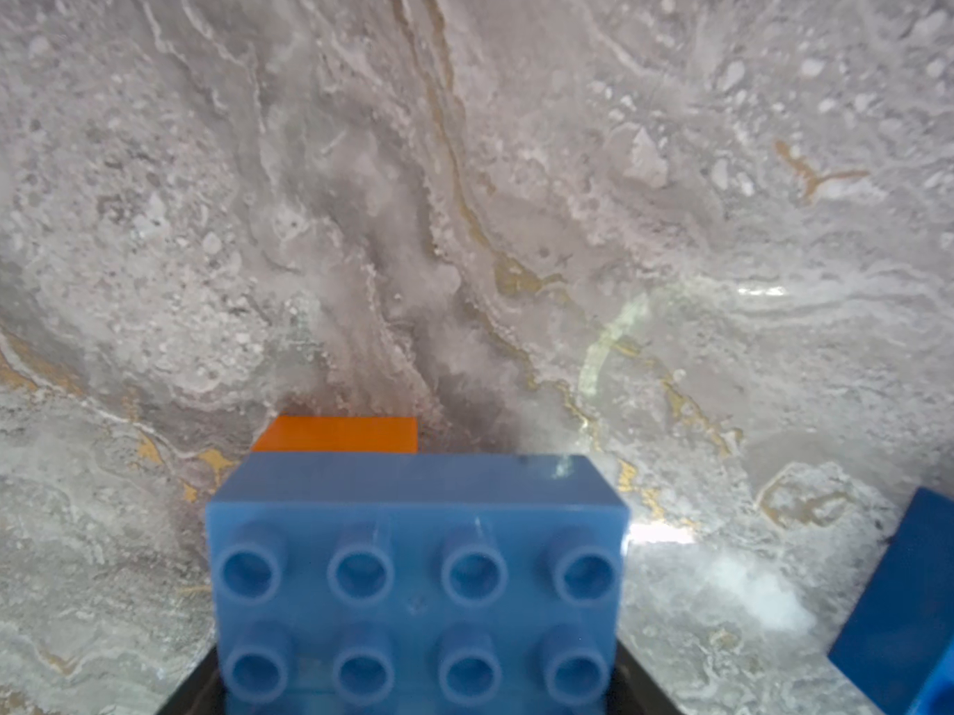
Measured at the fingertips, my distance to the blue brick located at (419,580) is 3 cm.
